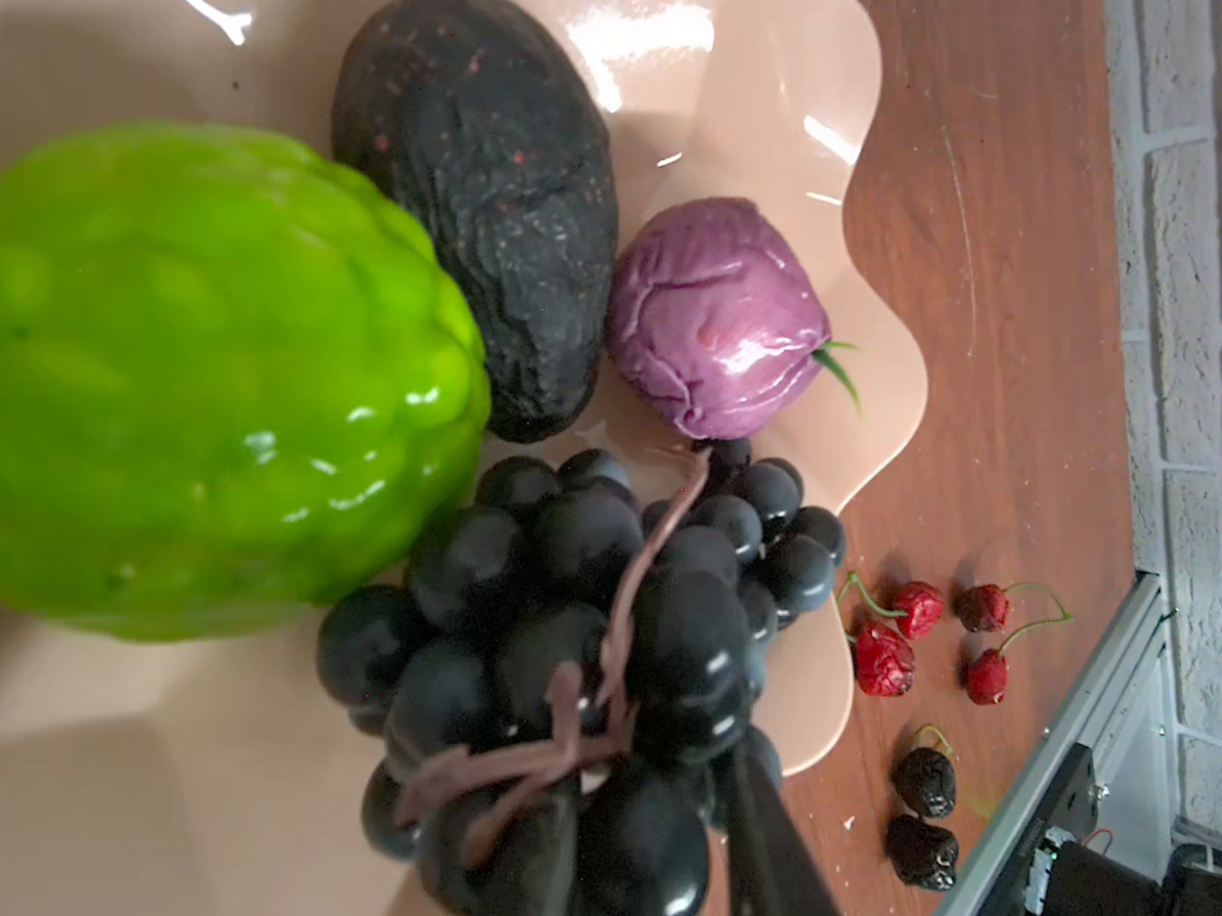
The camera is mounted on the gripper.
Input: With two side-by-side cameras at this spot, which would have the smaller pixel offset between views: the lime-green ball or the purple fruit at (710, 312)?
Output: The purple fruit
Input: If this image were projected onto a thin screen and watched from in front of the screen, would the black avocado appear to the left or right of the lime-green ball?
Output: Right
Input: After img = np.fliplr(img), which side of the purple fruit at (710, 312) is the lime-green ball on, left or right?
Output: Right
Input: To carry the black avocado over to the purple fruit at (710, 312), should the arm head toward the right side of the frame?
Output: Yes
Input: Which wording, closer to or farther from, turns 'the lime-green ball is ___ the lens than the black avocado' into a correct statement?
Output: Closer to
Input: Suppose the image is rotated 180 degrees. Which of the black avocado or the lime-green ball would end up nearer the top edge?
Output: The lime-green ball
